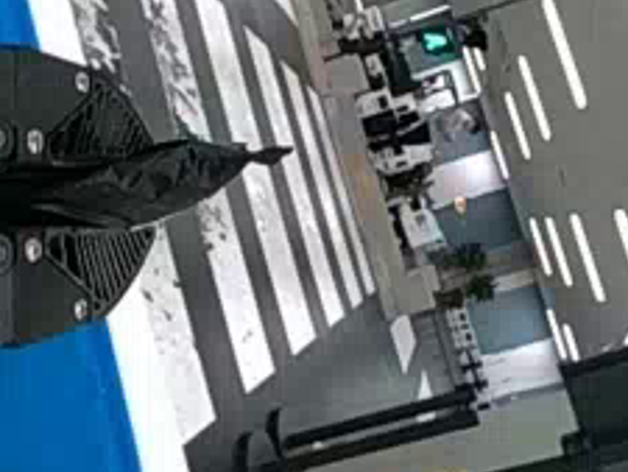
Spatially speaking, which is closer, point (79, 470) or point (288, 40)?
point (79, 470)

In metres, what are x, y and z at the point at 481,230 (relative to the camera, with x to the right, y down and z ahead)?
(3.284, -0.114, 11.699)

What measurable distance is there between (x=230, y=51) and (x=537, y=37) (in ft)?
14.688

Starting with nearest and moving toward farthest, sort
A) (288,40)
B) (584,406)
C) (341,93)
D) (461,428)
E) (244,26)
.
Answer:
(584,406), (461,428), (244,26), (288,40), (341,93)

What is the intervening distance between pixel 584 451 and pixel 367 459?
4.039ft

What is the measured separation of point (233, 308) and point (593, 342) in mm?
8114

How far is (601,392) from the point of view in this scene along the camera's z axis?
4.789 feet

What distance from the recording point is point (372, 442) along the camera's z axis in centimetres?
222.1

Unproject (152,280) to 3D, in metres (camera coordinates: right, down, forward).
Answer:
(-0.529, 0.144, 2.030)

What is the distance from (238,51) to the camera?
407.9cm

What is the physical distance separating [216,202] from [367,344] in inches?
105.16

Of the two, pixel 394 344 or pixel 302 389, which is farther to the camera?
pixel 394 344

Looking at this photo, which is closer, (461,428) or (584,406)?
(584,406)

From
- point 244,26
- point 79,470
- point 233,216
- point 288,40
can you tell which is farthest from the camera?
point 288,40

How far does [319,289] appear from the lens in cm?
419.7

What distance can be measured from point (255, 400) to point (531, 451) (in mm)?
1100

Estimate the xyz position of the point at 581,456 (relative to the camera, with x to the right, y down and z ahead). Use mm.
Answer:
(610, 502, 1373)

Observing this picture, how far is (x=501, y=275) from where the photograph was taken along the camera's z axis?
1163.9 centimetres

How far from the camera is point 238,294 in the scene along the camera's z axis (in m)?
2.757

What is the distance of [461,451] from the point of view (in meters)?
2.307

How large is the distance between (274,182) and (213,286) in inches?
59.94

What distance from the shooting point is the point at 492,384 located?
1147.6 centimetres

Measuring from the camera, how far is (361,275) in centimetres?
583.6
